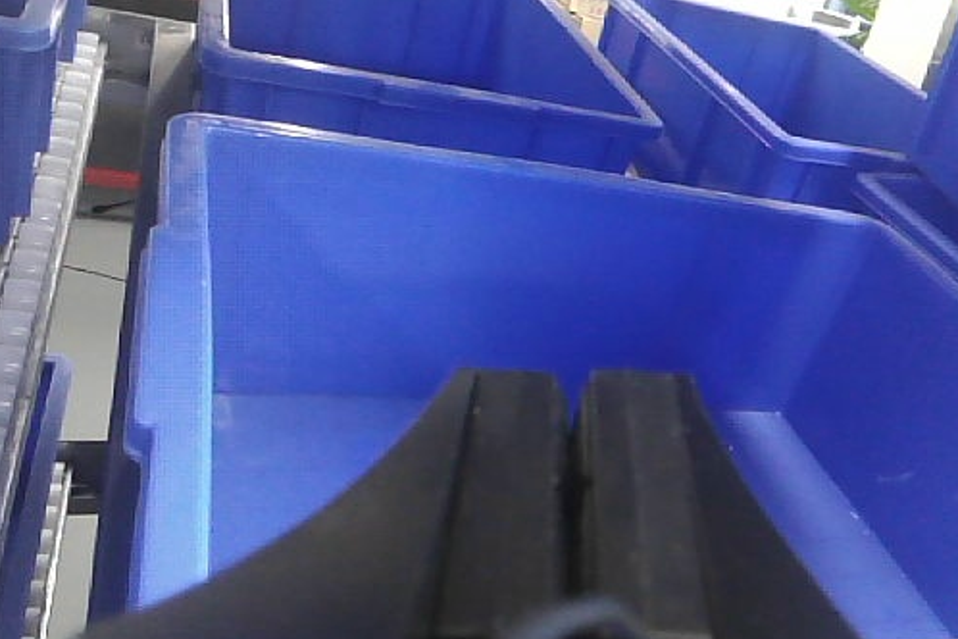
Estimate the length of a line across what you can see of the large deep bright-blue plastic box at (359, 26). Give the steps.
True size ≈ 33.5 cm
Opposite edges: (200, 1), (610, 68)
Size in the image = √((610 - 200)² + (68 - 1)²) = 415 px
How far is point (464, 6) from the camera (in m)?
1.082
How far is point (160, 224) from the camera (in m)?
0.389
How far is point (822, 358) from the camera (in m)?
0.670
